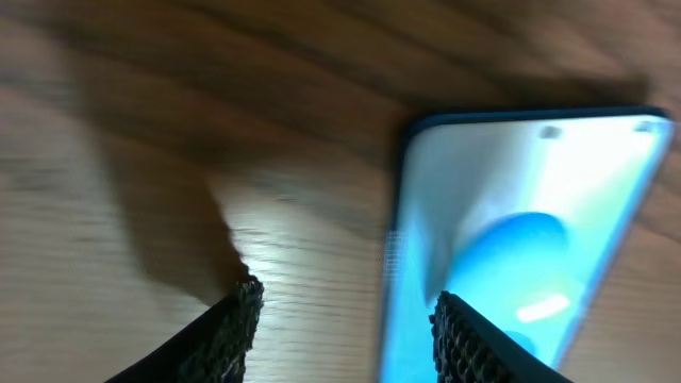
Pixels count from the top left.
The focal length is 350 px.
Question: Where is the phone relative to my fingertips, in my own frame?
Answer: 49 millimetres to the right, 34 millimetres up, 13 millimetres forward

